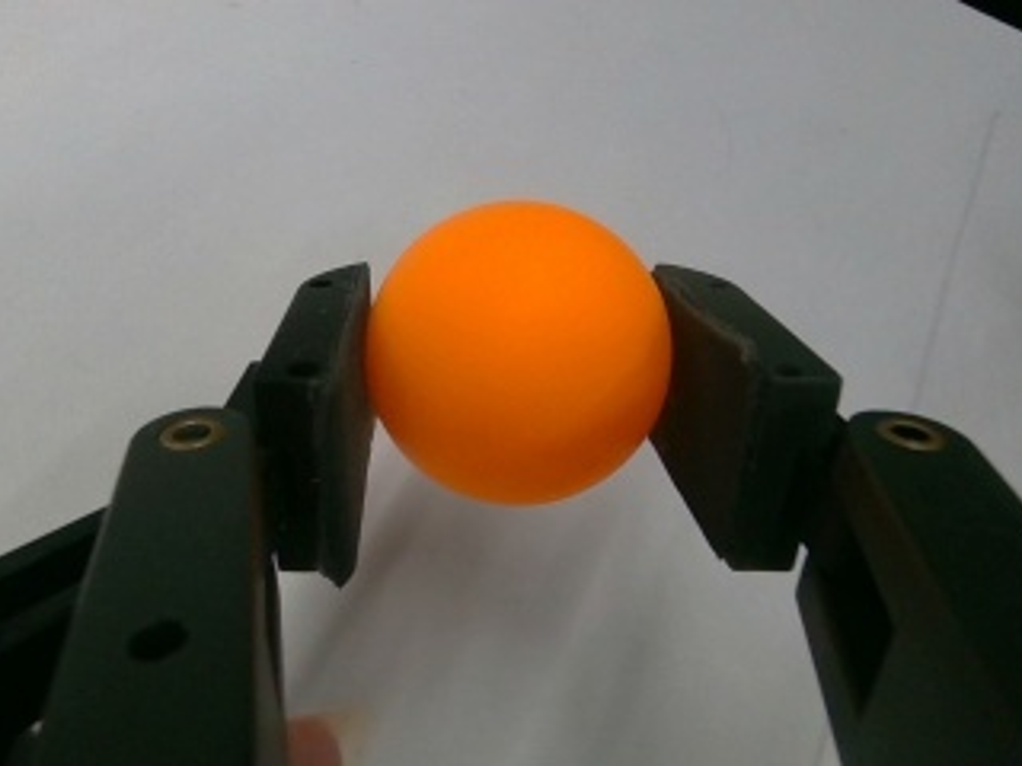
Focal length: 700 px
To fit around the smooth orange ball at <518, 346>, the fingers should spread 4.2 centimetres.
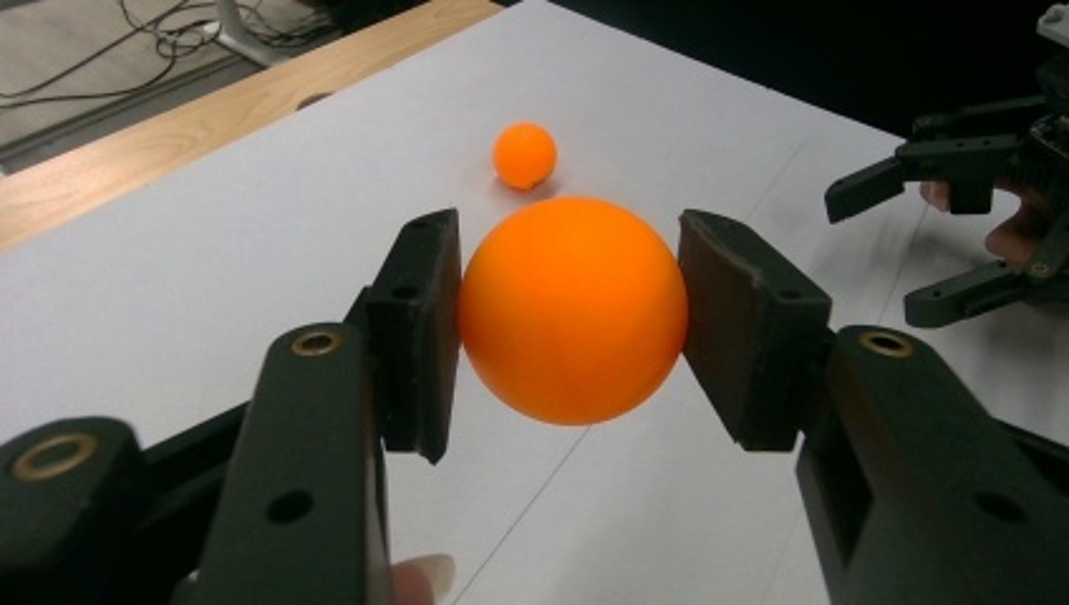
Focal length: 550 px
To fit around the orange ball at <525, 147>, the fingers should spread 4.0 centimetres.
